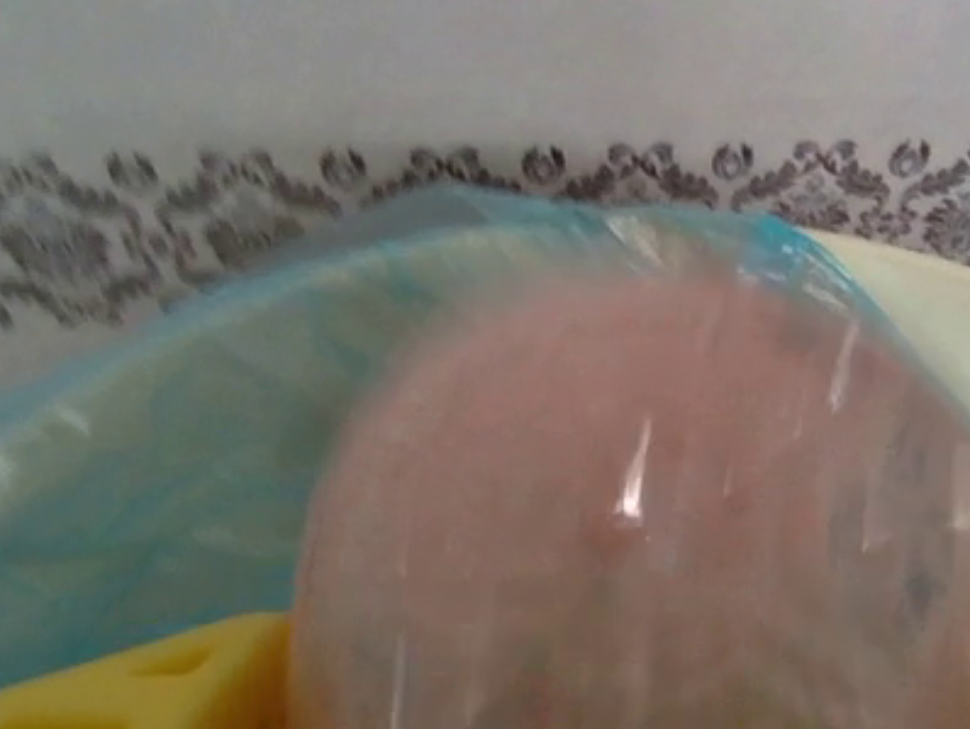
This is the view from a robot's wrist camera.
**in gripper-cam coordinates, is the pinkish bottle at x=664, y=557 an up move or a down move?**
Up.

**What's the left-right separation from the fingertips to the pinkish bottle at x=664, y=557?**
Right by 0.003m.

